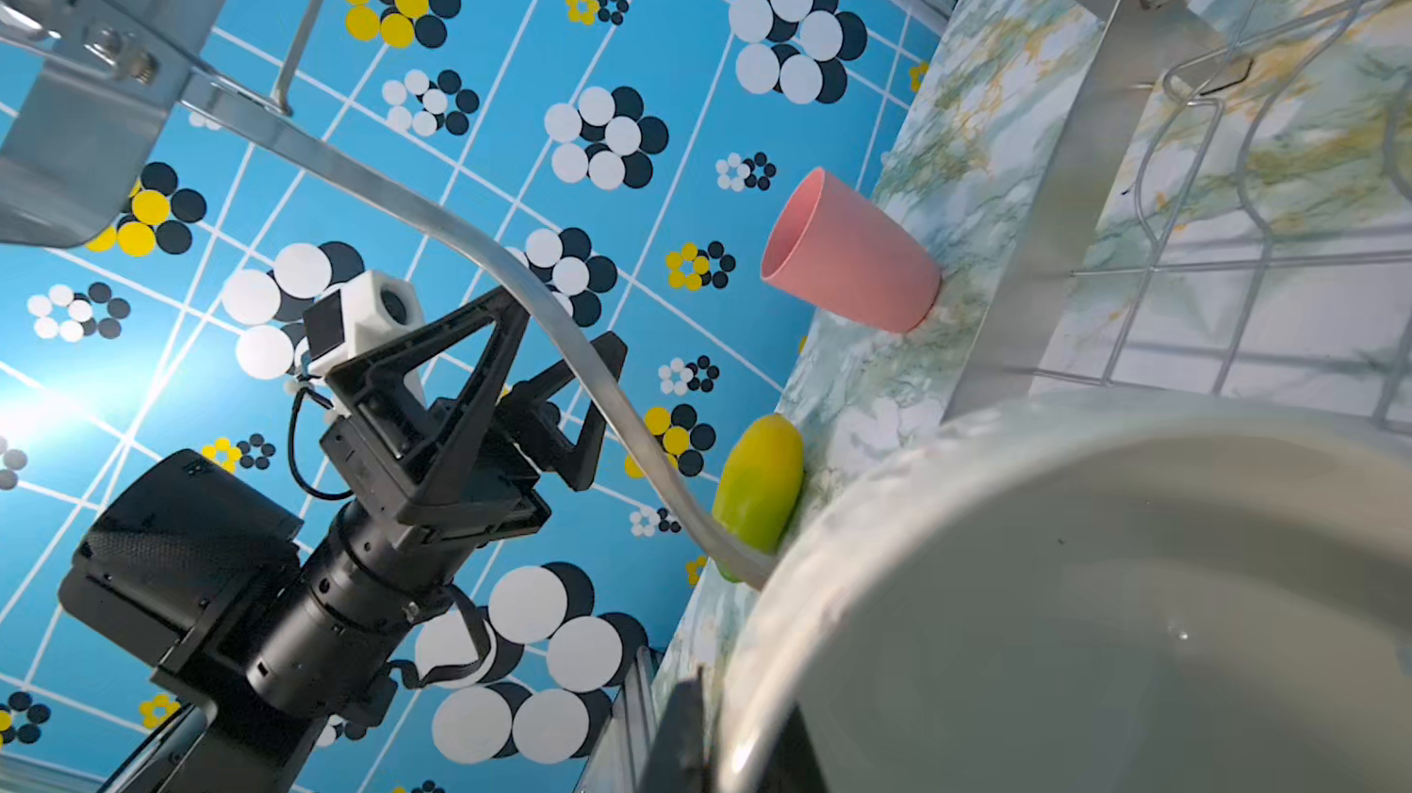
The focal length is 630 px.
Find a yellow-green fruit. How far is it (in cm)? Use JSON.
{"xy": [762, 478], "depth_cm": 46.8}
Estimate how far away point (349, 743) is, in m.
0.654
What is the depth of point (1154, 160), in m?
0.290
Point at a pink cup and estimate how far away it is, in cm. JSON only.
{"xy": [851, 257], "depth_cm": 40.0}
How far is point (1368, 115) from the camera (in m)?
0.213
